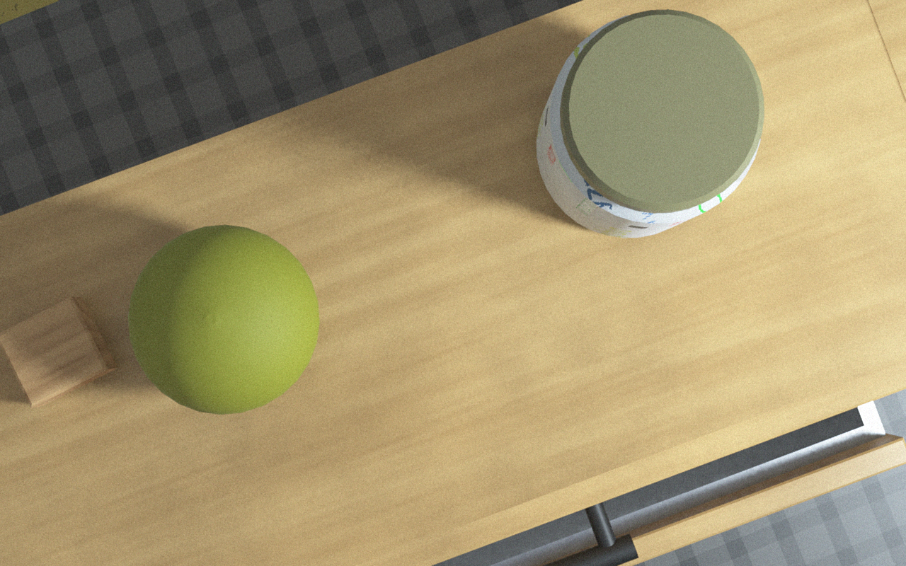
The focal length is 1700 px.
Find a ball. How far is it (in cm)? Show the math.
Pixel: (224, 319)
Edges: (144, 267), (302, 372)
Size in pixels = sqrt((302 - 144)^2 + (372 - 267)^2) = 190 px
Actual size ≈ 6.5 cm
Depth = focal length * actual size / size in pixels = 1700 * 6.5 / 190 = 58.2 cm
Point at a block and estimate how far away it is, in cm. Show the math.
Pixel: (56, 351)
Edges: (13, 373), (98, 330)
Size in pixels = sqrt((98 - 13)^2 + (373 - 330)^2) = 95 px
Actual size ≈ 3.3 cm
Depth = focal length * actual size / size in pixels = 1700 * 3.3 / 95 = 59.1 cm
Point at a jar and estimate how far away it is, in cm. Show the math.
Pixel: (650, 124)
Edges: (603, 25), (691, 217)
Size in pixels = sqrt((691 - 603)^2 + (217 - 25)^2) = 211 px
Actual size ≈ 6.7 cm
Depth = focal length * actual size / size in pixels = 1700 * 6.7 / 211 = 54.0 cm
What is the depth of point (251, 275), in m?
0.573
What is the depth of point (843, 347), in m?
0.633
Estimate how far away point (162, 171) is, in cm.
63.5
